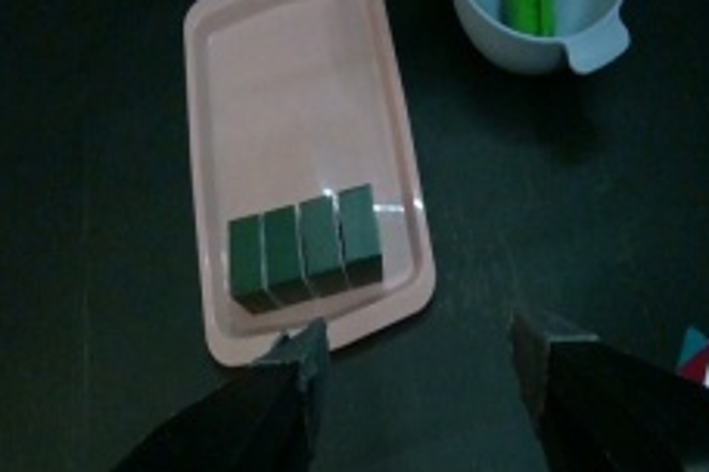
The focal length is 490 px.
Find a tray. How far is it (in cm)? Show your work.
Pixel: (296, 94)
Edges: (195, 176), (413, 140)
Apparent span = sqrt((413 - 195)^2 + (176 - 140)^2) = 221 px
Physical span ≈ 15.2 cm
Depth = focal length * physical span / apparent span = 490 * 15.2 / 221 = 33.7 cm
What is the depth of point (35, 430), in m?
0.307
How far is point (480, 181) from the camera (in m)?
0.339
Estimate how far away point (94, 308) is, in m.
0.325
